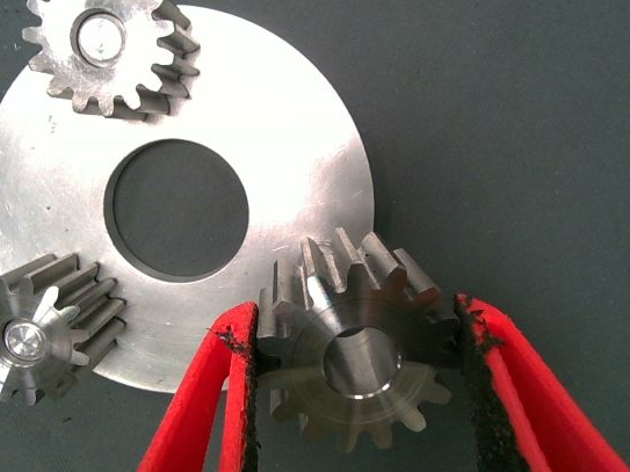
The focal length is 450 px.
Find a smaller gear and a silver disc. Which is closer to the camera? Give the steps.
Smaller gear: at (43, 324), depth ~ 13.5 cm
Silver disc: at (262, 107), depth ~ 15.6 cm
Depths: 13.5 < 15.6
Closer: smaller gear
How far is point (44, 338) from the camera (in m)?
0.136
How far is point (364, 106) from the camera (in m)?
0.161
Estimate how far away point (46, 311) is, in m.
0.134
